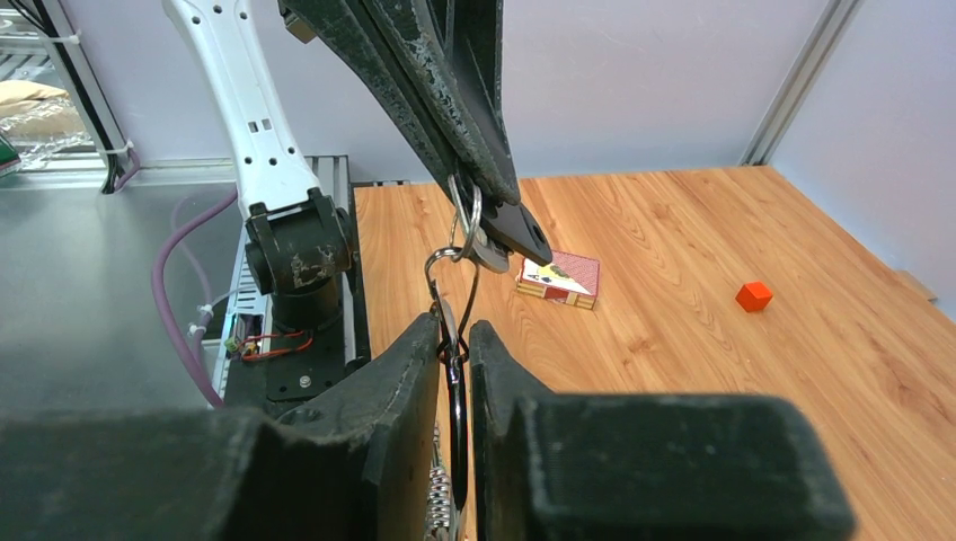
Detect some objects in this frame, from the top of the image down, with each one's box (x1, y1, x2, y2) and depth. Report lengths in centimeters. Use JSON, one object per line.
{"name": "playing card box", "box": [517, 251, 600, 310], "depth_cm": 55.5}
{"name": "red cube", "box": [736, 282, 773, 312], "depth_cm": 56.5}

